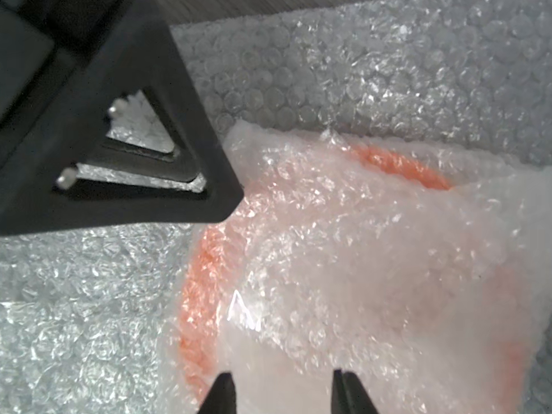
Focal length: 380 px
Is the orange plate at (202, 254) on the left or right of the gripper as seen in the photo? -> left
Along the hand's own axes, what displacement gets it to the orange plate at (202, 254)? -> left by 4.5 centimetres; down by 2.1 centimetres; forward by 7.5 centimetres
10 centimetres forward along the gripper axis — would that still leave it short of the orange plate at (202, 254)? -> nope
